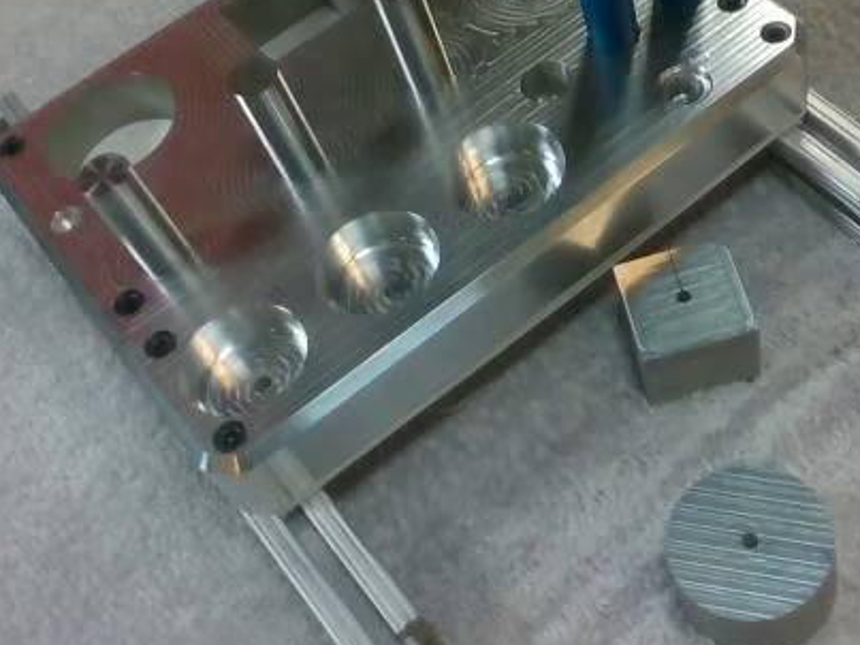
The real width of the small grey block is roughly 4.2 cm.
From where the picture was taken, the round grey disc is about 37.7 cm away.
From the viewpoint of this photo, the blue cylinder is 43.8 cm away.
